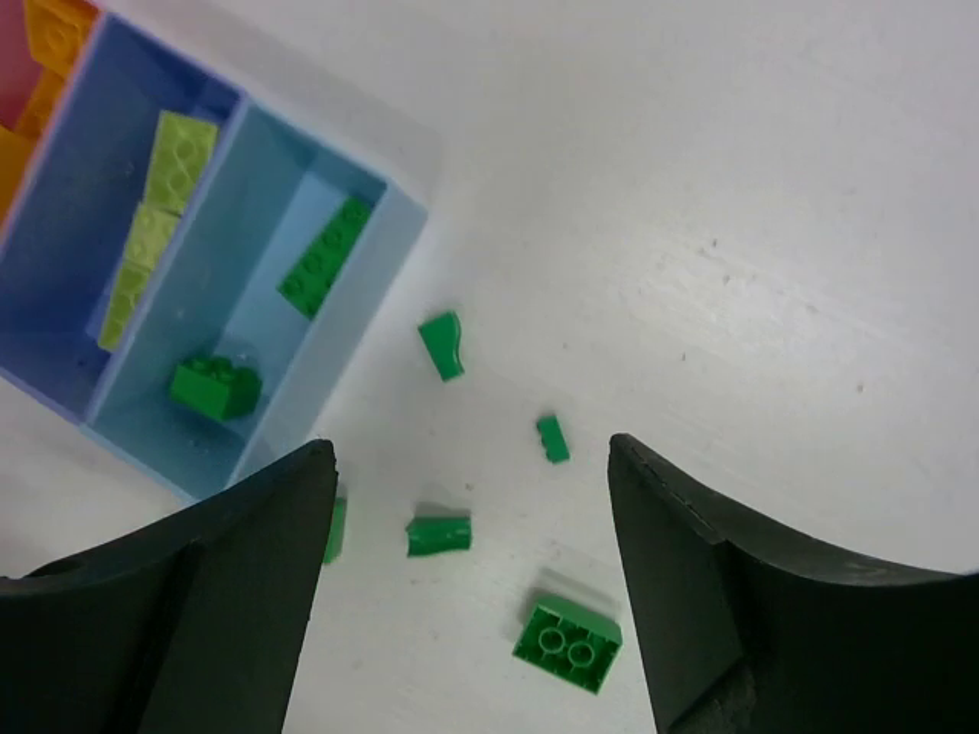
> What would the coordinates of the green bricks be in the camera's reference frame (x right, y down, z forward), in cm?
[3.8, 13.8, 30.6]
